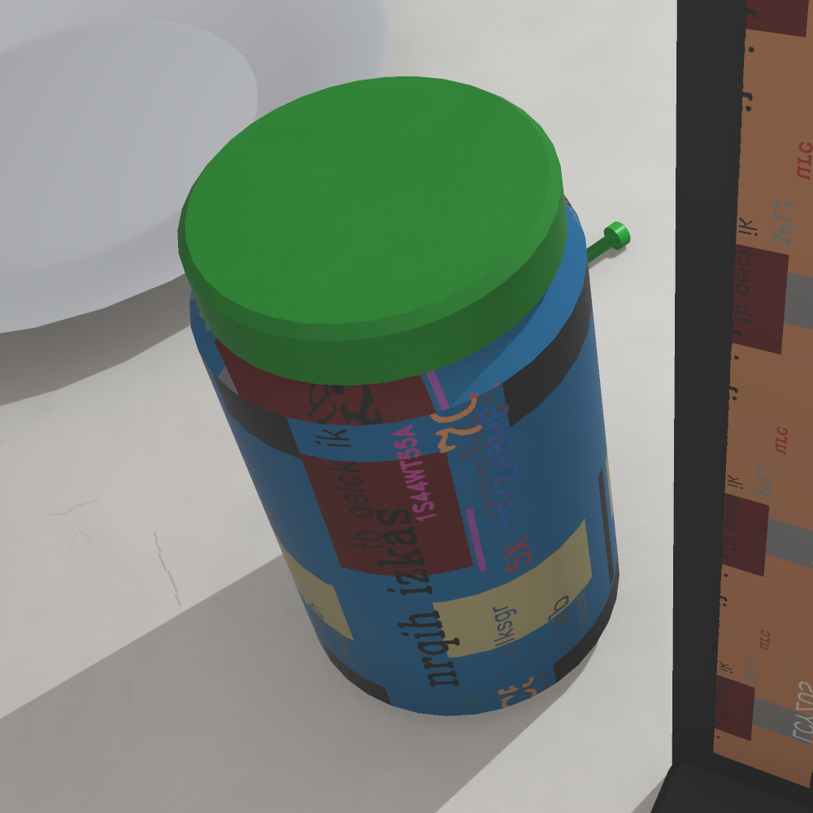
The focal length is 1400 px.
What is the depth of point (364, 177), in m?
0.252
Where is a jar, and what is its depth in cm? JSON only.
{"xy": [413, 384], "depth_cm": 23.8}
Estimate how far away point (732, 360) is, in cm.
20.9
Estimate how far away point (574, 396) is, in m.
0.262
